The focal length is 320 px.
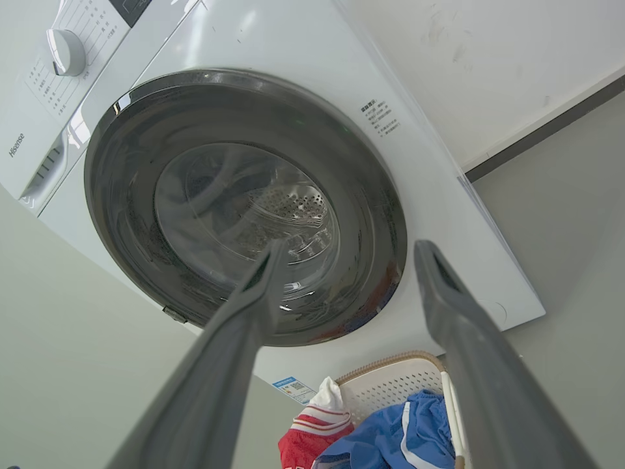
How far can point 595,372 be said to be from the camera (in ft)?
1.481

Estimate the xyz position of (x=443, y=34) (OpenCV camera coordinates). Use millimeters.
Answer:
(349, -537, 820)

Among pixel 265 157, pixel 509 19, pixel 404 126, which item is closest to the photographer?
pixel 404 126

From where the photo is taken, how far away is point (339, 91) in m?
0.383

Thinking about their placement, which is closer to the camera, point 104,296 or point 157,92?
point 157,92

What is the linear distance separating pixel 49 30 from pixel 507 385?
0.578 metres

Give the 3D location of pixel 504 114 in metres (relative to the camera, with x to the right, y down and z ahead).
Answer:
(0.568, -0.357, 0.898)

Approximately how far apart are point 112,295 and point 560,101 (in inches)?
67.09

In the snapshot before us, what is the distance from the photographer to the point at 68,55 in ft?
1.367

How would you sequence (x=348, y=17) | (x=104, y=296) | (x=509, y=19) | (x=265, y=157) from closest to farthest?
(x=348, y=17) < (x=265, y=157) < (x=509, y=19) < (x=104, y=296)

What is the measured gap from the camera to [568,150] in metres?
0.808

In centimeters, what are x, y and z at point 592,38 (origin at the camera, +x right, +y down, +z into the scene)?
(73.4, -51.9, 74.7)

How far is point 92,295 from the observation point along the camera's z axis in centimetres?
129.5

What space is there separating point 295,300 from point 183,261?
213mm

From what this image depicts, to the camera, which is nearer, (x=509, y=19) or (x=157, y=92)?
(x=157, y=92)

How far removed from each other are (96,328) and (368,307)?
1.168 metres

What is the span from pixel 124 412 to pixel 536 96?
168.7 cm

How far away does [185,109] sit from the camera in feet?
1.295

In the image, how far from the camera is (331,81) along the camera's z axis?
1.243ft

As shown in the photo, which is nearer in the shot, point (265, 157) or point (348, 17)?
point (348, 17)

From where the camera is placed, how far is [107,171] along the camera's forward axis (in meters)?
0.469

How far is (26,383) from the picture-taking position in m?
1.041

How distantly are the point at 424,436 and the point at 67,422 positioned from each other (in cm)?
113.4
